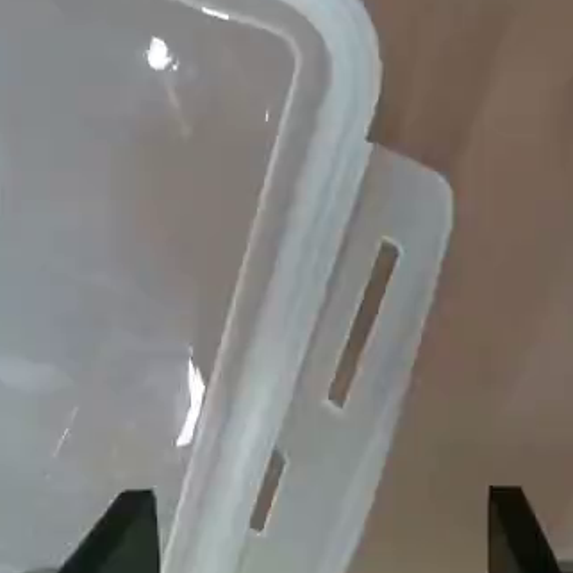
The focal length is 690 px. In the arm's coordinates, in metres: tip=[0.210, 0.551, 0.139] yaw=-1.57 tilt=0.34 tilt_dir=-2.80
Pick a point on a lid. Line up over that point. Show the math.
Lid: pixel (81, 127)
Where the gripper would land: (307, 261)
Gap right in the image ≈ -0.078 m
Gap up in the image ≈ 0.056 m
Image right, in the arm's axes = (cos(yaw), sin(yaw)) = (cos(-1.57), sin(-1.57)) = (0.001, -1.000)
Image up, in the arm's axes = (-sin(yaw), cos(yaw)) = (1.000, 0.001)
Move = gap right * image right + gap up * image up = -0.078 * (0.001, -1.000) + 0.056 * (1.000, 0.001) = (0.056, 0.078) m
Goal = tip + move = (0.210, 0.551) + (0.056, 0.078) = (0.266, 0.629) m
Distance to move = sqrt(0.056^2 + 0.078^2) = 0.096 m
Lined up before the move (within 0.02 m)? 0.096 >= 0.02, so no
